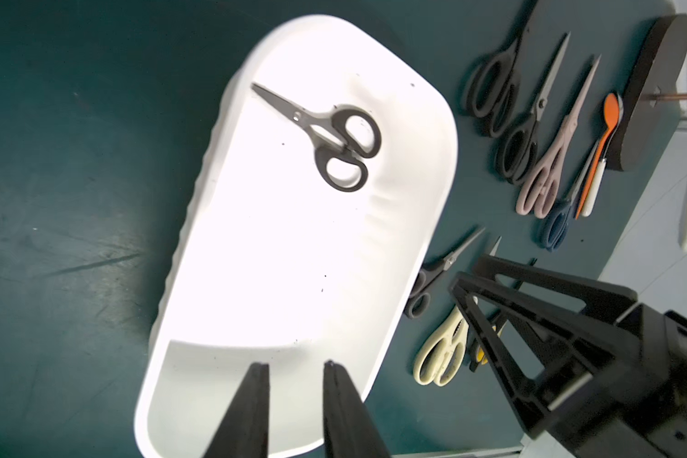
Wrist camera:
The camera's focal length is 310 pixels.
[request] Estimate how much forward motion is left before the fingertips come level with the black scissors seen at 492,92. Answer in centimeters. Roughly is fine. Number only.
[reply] 25
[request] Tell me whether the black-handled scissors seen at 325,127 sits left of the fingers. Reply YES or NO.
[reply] NO
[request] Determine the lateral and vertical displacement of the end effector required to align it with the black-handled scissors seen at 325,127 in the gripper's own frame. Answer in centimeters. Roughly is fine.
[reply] right 2, up 4
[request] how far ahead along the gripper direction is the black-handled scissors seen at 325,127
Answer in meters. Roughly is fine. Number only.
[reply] 0.16
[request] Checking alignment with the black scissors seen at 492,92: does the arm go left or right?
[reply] right
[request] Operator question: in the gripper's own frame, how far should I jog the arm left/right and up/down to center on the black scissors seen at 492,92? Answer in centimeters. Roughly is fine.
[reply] right 19, up 5
